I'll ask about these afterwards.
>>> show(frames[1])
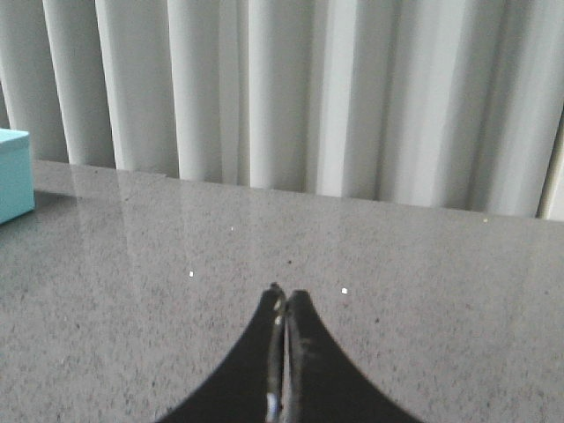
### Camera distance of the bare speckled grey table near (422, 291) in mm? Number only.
423

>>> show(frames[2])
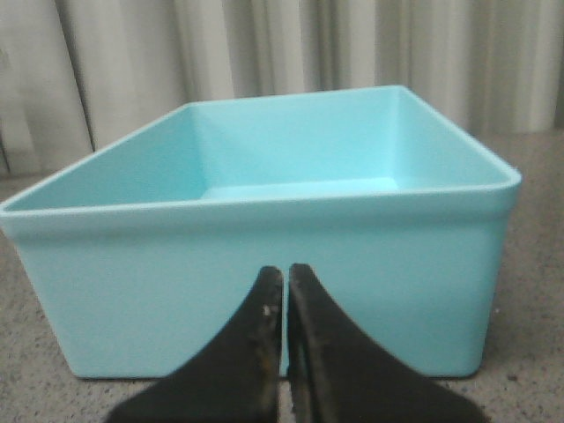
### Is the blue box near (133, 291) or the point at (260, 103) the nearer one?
blue box near (133, 291)

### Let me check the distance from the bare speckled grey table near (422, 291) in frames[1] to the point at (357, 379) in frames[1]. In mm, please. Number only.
374

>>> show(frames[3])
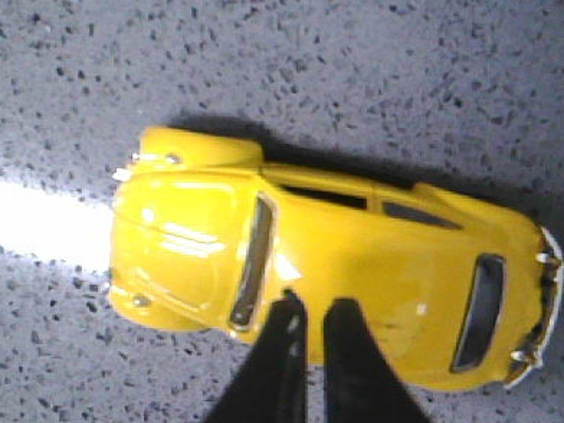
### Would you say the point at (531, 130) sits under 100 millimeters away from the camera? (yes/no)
no

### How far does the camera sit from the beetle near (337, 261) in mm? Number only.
146

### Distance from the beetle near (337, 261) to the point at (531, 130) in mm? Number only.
68

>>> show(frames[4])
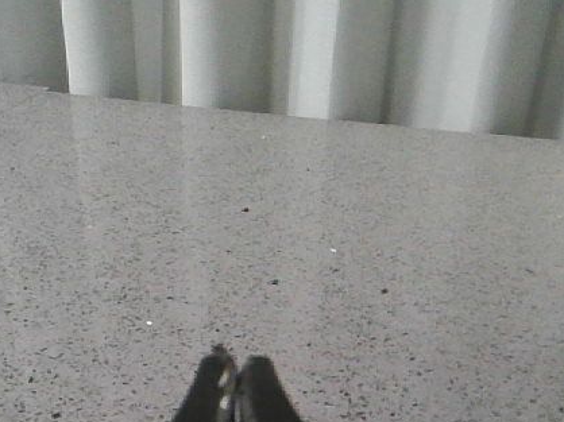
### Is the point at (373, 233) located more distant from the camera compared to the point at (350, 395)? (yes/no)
yes

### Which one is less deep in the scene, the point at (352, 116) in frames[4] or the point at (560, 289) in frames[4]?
point at (560, 289) in frames[4]

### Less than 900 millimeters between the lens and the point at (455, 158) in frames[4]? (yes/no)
yes

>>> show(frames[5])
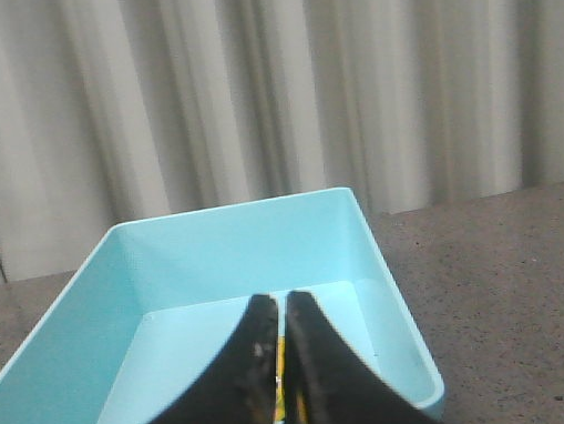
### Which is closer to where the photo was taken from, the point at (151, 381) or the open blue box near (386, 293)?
open blue box near (386, 293)

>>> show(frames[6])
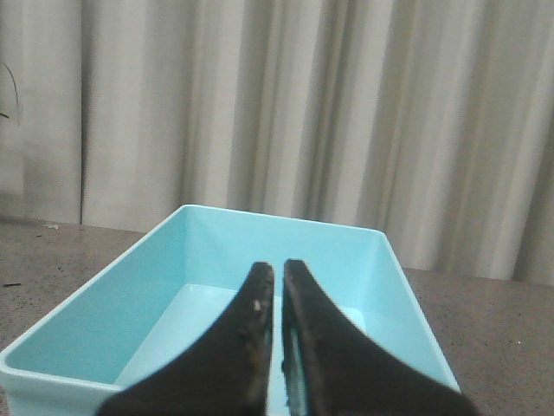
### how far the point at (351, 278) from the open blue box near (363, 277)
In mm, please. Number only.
14

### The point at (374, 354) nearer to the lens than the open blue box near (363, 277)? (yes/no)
yes

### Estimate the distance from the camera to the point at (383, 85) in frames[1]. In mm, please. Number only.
600

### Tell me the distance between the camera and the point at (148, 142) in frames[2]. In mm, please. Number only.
359

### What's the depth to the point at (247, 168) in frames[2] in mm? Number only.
498

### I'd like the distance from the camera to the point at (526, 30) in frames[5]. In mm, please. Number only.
667

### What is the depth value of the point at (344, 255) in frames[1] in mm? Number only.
485

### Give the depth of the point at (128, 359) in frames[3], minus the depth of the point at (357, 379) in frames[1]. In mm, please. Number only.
116

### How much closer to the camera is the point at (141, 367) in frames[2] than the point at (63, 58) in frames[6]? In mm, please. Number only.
370

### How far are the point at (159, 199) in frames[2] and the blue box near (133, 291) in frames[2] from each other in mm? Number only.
159

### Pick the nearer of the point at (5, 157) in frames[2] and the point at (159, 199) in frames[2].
point at (159, 199) in frames[2]

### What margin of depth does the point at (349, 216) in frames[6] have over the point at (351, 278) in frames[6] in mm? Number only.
160

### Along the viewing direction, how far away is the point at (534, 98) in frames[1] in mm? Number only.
552

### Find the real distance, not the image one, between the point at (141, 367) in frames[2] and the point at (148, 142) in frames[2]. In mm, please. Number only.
186

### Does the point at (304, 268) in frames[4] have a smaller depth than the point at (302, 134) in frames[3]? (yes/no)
no

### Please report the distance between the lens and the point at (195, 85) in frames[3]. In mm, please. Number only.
180

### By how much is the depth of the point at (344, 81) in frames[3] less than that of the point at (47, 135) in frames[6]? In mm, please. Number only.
456

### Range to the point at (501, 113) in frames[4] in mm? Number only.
615

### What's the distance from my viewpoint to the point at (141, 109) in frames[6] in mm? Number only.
628

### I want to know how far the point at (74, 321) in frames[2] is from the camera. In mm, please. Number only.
227

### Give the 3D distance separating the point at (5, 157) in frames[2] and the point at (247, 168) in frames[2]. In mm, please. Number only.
419

